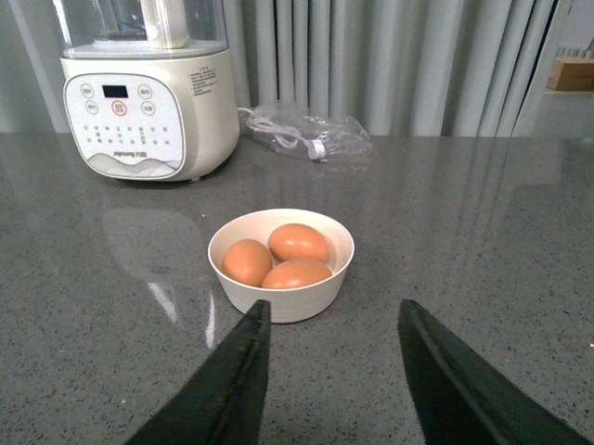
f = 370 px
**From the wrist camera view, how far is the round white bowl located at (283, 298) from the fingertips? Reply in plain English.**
From the end effector fingertips to the round white bowl located at (283, 298) it is 162mm.

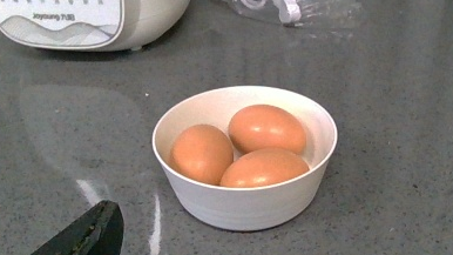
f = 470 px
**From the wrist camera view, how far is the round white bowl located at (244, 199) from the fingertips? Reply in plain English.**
From the end effector fingertips to the round white bowl located at (244, 199) it is 163mm.

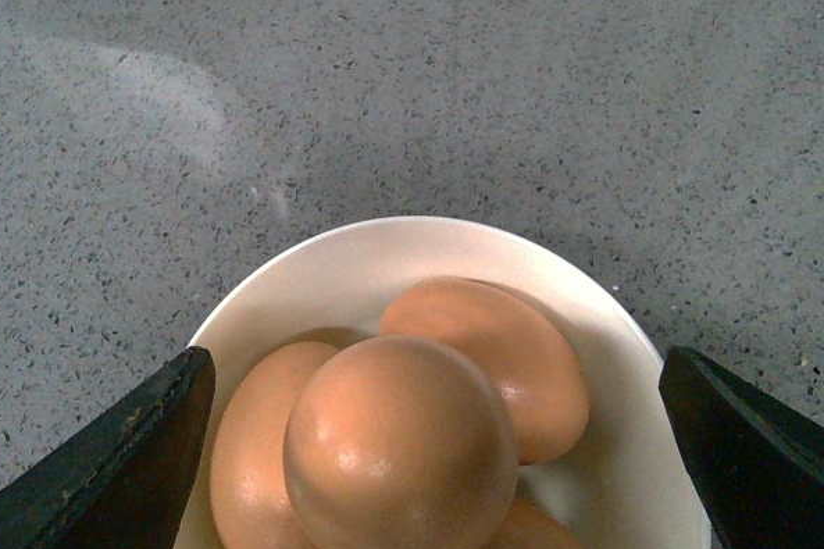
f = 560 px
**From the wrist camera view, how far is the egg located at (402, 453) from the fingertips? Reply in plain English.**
From the end effector fingertips to the egg located at (402, 453) it is 23mm.

